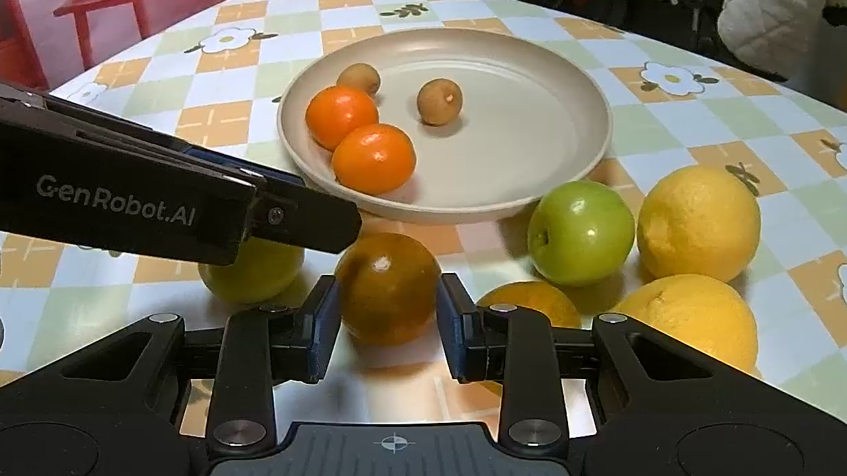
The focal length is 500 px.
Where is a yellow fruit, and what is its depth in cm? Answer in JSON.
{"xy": [700, 221], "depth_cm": 17.4}
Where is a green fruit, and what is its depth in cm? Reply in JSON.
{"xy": [581, 233], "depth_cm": 19.2}
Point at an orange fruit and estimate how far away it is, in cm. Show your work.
Location: (376, 157)
Opposite edges: (334, 173), (413, 146)
Apparent span = √((413 − 334)² + (173 − 146)²) = 83 px
True span ≈ 4.1 cm
Distance = focal length × true span / apparent span = 500 × 4.1 / 83 = 24.7 cm
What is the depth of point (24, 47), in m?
0.770
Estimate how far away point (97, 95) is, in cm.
38.3
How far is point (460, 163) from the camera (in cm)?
28.1
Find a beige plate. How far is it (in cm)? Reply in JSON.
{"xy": [532, 127], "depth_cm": 30.1}
